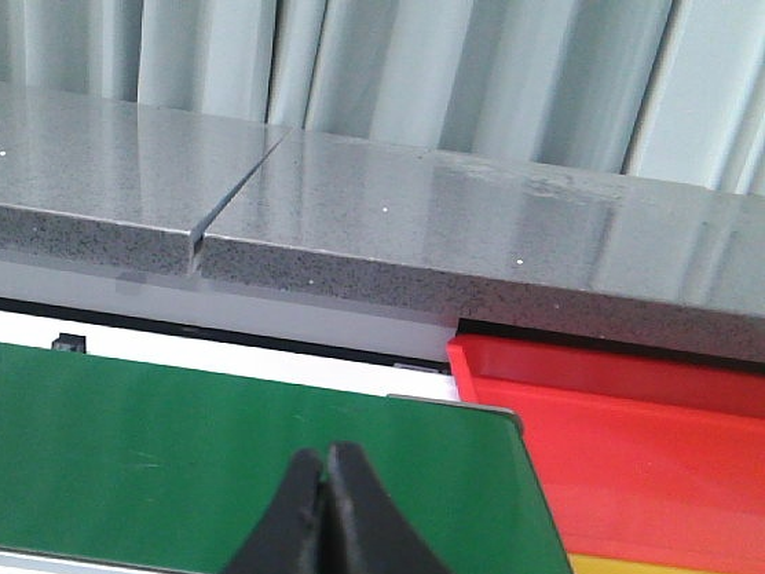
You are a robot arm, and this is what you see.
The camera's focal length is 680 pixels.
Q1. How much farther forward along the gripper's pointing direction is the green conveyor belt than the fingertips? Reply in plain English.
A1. Close to 165 mm.

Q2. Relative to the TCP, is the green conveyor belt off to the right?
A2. no

